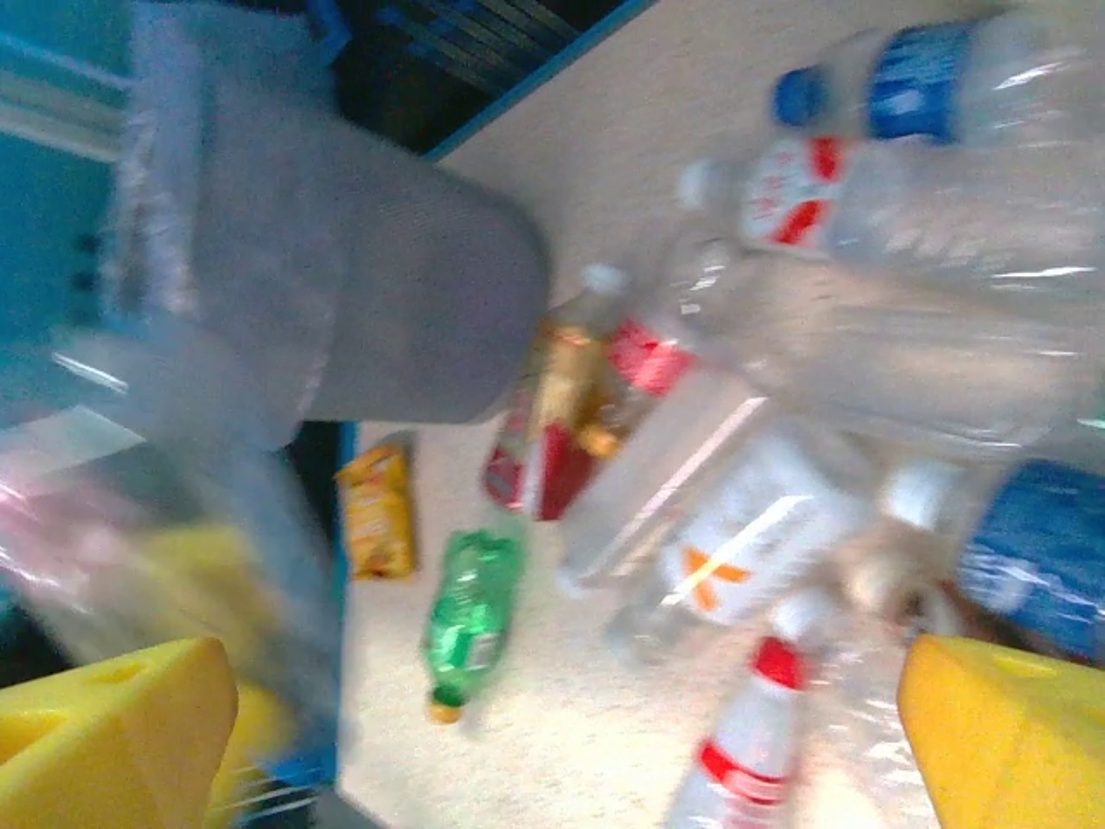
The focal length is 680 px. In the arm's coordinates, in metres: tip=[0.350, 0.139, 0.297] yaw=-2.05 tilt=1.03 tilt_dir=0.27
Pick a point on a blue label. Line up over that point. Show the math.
Blue label: pixel (1033, 560)
Going straight down, the gripper lands at: (1043, 605)
Error right in the image ≈ 0.000 m
Error up in the image ≈ 0.016 m
Image right, in the arm's axes = (cos(yaw), sin(yaw)) = (cos(-2.05), sin(-2.05)) = (-0.461, -0.887)
Image up, in the arm's axes = (-sin(yaw), cos(yaw)) = (0.887, -0.461)
Move = error right · image right + error up · image up = 0.000 · (-0.461, -0.887) + 0.016 · (0.887, -0.461) = (0.014, -0.007) m
New position = tip + move = (0.350, 0.139) + (0.014, -0.007) = (0.364, 0.132) m
Length of the move = √(0.014² + (-0.007)²) = 0.016 m
Already lined up (within 0.02 m)? 0.016 < 0.02, so yes
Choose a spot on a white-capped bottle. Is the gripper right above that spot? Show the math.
White-capped bottle: pixel (743, 772)
Going straight down, the gripper lands at: (1043, 605)
Error right in the image ≈ -0.147 m
Error up in the image ≈ -0.086 m
Image right, in the arm's axes = (cos(yaw), sin(yaw)) = (cos(-2.05), sin(-2.05)) = (-0.461, -0.887)
Image up, in the arm's axes = (-sin(yaw), cos(yaw)) = (0.887, -0.461)
Move = error right · image right + error up · image up = -0.147 · (-0.461, -0.887) + (-0.086) · (0.887, -0.461) = (-0.009, 0.170) m
New position = tip + move = (0.350, 0.139) + (-0.009, 0.170) = (0.341, 0.309) m
Length of the move = √((-0.009)² + 0.170²) = 0.170 m
Lined up (within 0.02 m)? 0.170 ≥ 0.02, so no
